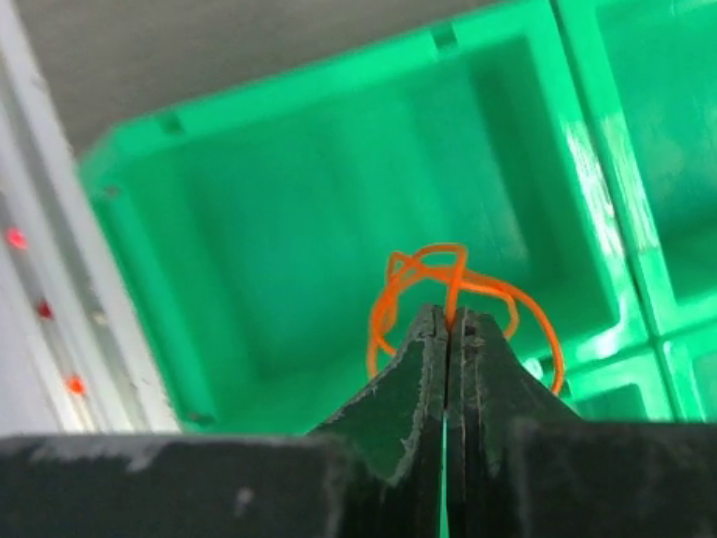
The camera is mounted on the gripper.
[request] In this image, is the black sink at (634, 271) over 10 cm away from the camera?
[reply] black sink not found
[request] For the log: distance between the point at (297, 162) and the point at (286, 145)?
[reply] 0.8 cm
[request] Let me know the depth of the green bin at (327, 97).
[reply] 21.2 cm
